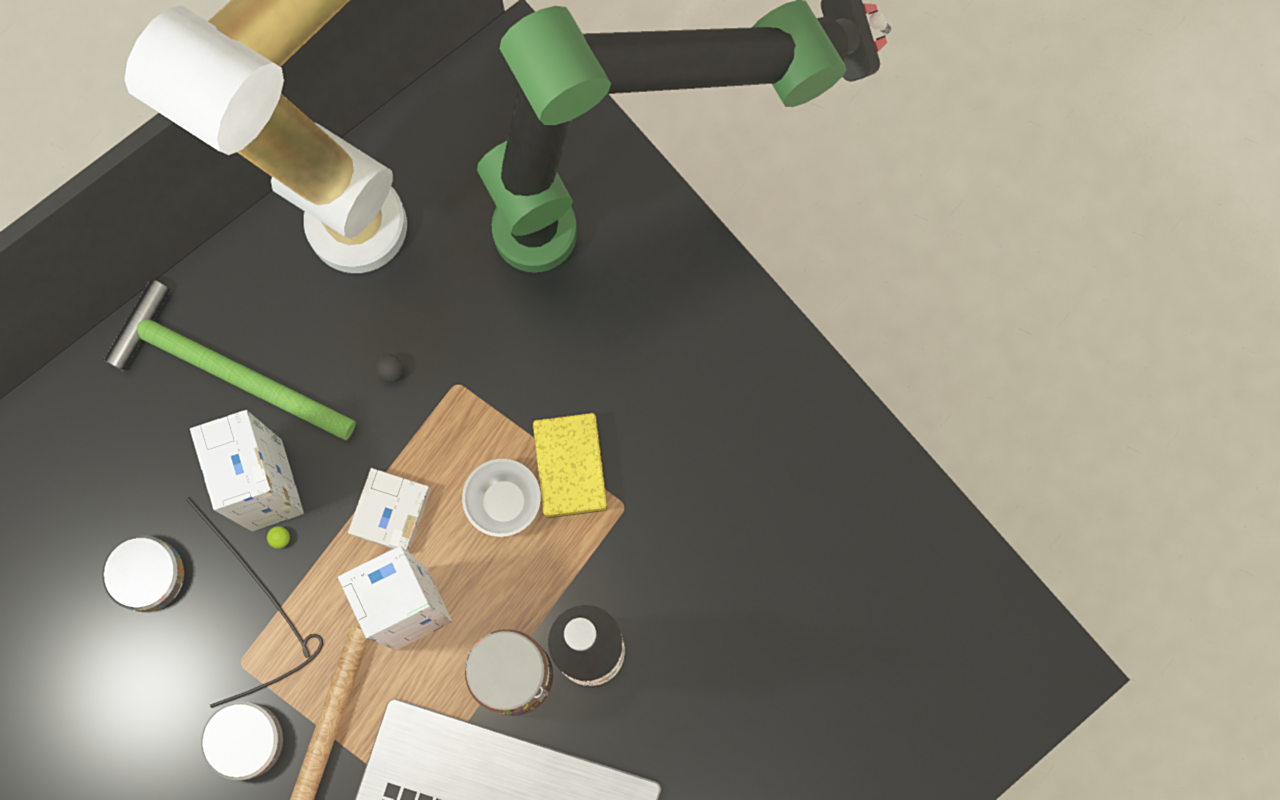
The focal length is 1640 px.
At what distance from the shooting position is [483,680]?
5.694ft

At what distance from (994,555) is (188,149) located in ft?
3.437

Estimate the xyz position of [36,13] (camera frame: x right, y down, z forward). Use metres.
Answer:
(-1.075, -0.689, 2.921)

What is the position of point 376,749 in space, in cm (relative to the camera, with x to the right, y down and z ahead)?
(-29.4, 39.0, 182.8)

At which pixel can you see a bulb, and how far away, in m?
(879, 23), 1.889 m

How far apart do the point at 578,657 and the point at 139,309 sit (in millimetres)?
703

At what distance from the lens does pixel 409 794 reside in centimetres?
181.6

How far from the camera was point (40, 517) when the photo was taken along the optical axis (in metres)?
1.899

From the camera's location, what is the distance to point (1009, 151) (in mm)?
2851

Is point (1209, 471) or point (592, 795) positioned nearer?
point (592, 795)

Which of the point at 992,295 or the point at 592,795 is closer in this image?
the point at 592,795

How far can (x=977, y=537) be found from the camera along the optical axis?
1885 mm

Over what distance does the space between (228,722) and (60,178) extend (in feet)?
4.574

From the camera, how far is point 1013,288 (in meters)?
2.798

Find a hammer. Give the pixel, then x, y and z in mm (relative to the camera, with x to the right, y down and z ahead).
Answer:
[214,363], at (-496, -43, 1910)

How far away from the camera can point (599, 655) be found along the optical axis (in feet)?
5.382

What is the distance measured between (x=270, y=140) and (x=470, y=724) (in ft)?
2.282

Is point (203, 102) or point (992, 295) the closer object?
point (203, 102)

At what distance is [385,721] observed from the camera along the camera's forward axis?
6.018 ft
